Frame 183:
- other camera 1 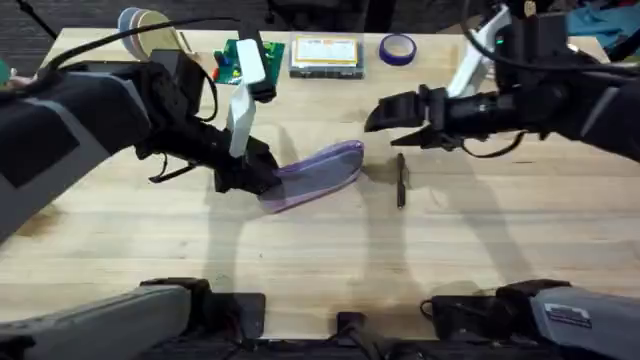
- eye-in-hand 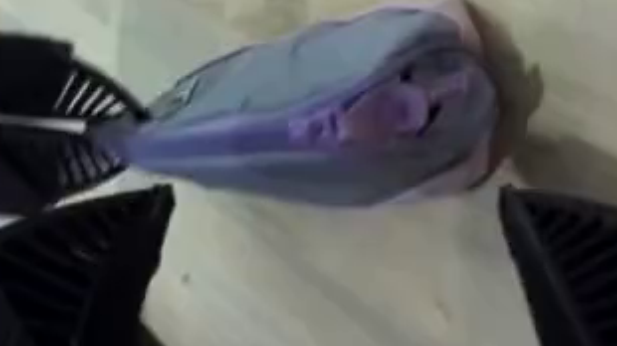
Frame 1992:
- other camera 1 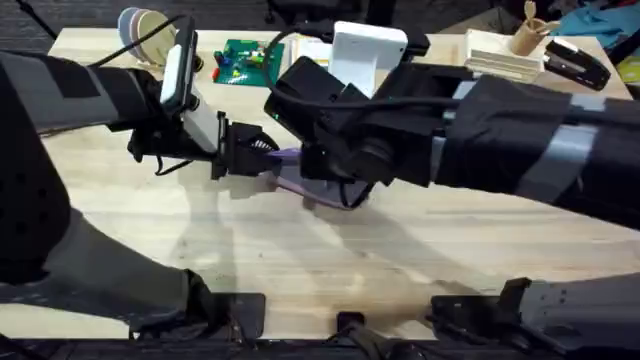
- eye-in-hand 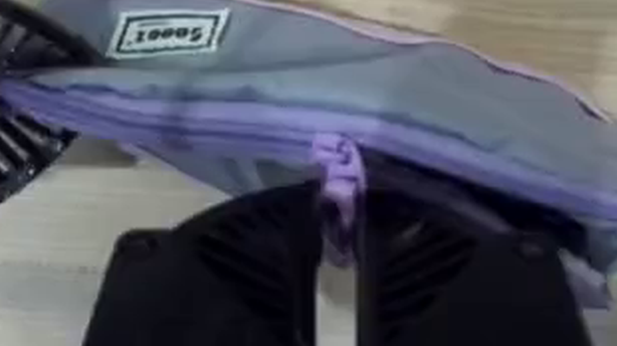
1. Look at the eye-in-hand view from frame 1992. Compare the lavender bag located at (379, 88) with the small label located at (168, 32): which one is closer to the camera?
lavender bag
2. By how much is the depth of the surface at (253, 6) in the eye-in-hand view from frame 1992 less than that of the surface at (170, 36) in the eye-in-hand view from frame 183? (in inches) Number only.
9.3
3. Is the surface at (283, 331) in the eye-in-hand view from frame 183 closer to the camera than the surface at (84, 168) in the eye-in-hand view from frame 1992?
No
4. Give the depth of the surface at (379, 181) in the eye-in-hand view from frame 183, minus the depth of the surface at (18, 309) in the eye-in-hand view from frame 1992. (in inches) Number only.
-2.5
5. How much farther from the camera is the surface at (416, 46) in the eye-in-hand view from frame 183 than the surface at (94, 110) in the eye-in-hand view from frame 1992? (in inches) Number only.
2.0
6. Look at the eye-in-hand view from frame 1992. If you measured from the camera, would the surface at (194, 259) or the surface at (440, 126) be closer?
surface at (194, 259)
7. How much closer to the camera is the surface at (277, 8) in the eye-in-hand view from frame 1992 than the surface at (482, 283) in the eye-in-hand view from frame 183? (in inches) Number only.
2.8
